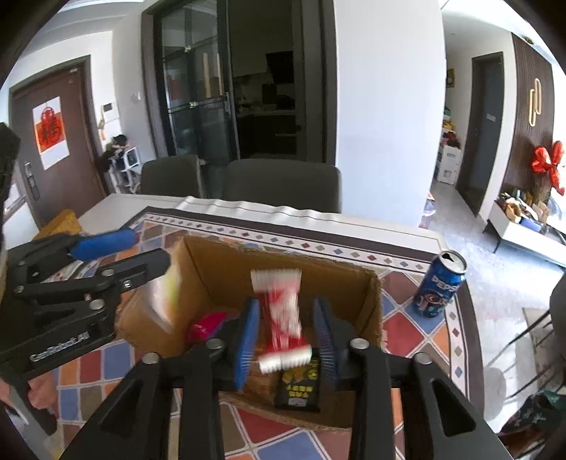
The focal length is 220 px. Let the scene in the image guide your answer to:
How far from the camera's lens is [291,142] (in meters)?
3.030

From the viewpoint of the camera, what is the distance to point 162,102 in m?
1.346

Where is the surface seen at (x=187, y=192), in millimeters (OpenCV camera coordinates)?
(-400, -208, 807)

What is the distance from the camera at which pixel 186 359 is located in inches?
2.68

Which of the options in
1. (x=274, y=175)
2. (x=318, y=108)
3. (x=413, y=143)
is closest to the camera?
(x=274, y=175)

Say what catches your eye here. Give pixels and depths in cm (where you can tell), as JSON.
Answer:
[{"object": "blue can", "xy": [439, 287], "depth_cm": 25.9}, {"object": "red-and-white packet", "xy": [283, 311]}, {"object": "brown cardboard box", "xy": [212, 272], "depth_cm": 27.9}]

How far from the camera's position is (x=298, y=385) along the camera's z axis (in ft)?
0.728

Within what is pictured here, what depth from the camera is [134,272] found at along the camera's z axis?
98mm

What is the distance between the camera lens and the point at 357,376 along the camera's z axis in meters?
0.063

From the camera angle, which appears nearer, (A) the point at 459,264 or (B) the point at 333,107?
(A) the point at 459,264

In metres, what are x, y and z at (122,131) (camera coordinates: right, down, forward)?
(-1.649, -1.140, 1.519)

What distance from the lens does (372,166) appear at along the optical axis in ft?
3.736

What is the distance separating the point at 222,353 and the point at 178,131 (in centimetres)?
200.5

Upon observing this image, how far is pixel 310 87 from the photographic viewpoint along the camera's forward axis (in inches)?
44.09

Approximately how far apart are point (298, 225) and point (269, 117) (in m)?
3.011

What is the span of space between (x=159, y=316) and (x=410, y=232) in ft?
1.822

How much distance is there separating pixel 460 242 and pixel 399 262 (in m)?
1.794

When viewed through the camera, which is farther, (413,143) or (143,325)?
(413,143)
